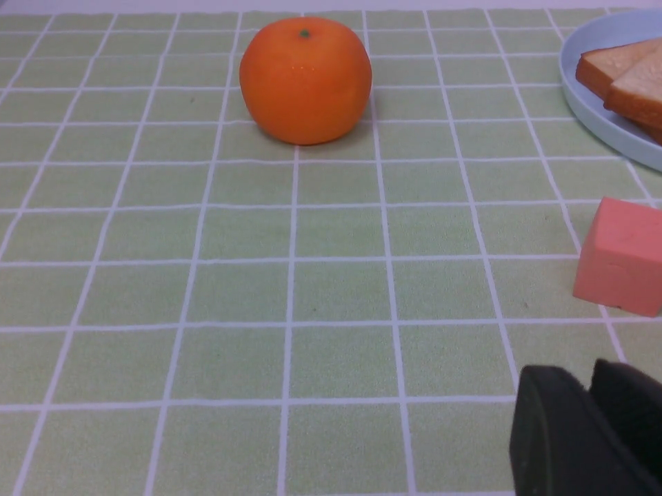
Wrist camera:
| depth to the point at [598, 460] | 8.7 centimeters. |
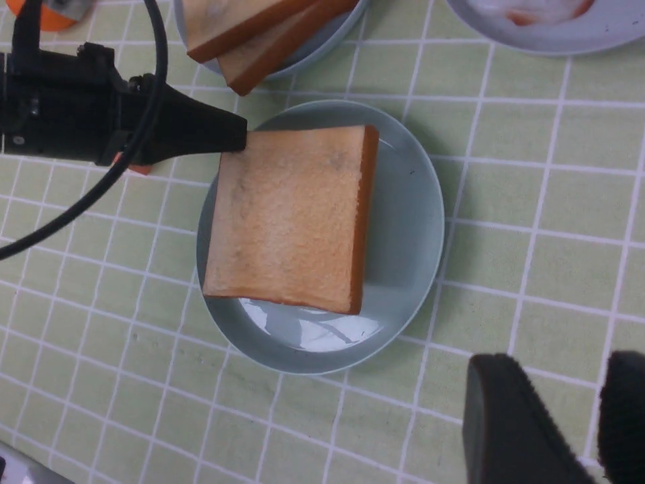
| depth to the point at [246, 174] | 40.5 centimeters. |
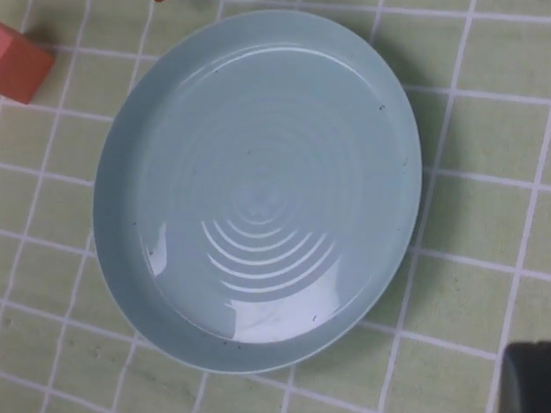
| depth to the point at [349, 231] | 39.2 centimeters. |
